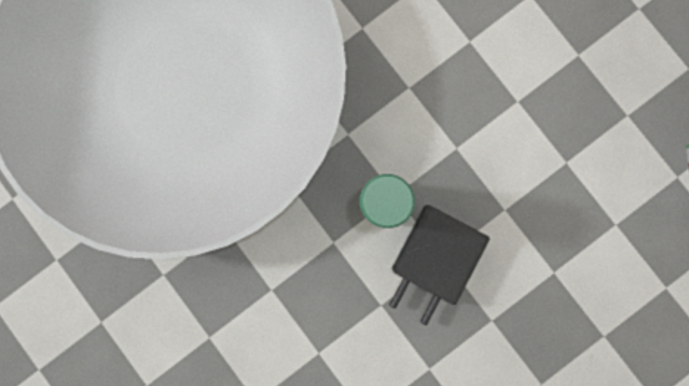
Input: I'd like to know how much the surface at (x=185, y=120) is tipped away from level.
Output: 0 degrees
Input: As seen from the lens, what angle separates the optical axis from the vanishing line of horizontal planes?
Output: 89 degrees
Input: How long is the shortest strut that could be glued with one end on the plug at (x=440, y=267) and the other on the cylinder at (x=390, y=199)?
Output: 1.1 cm
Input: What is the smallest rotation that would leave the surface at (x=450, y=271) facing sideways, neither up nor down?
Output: 90 degrees
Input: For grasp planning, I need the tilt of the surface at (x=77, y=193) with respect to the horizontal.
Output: 48 degrees
